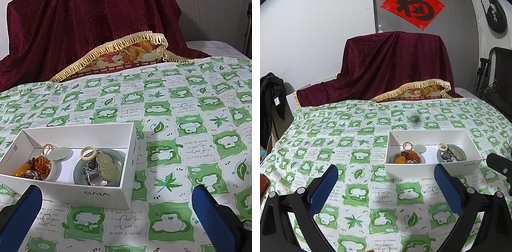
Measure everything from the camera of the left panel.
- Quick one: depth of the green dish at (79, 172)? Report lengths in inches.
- 8.9 in from the camera.
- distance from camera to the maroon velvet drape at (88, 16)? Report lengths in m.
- Somewhere near 0.388 m.
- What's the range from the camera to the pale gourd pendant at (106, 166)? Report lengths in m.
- The camera is 0.219 m from the pale gourd pendant at (106, 166).
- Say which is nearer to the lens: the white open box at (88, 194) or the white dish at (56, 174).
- Looks like the white open box.
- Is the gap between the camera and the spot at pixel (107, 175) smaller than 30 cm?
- yes
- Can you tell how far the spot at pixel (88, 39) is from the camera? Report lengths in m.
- The depth is 0.432 m.
